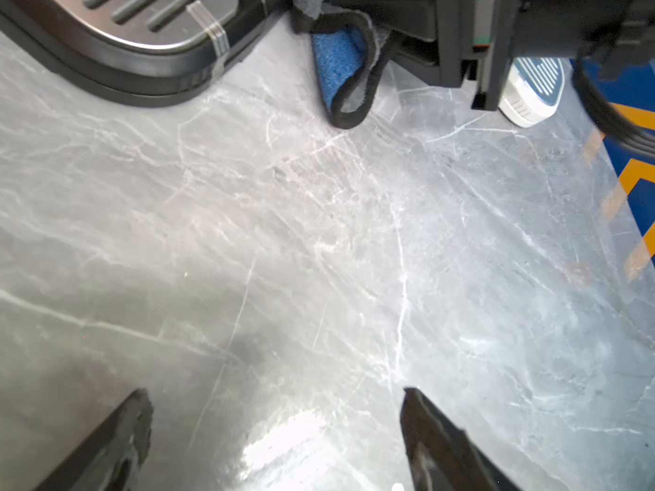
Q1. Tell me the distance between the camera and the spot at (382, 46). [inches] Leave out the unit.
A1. 6.8

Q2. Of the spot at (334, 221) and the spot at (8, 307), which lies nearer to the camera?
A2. spot at (8, 307)

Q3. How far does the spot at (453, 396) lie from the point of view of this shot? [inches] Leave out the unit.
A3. 7.9

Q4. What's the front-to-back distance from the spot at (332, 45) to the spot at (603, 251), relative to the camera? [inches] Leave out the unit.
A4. 7.6

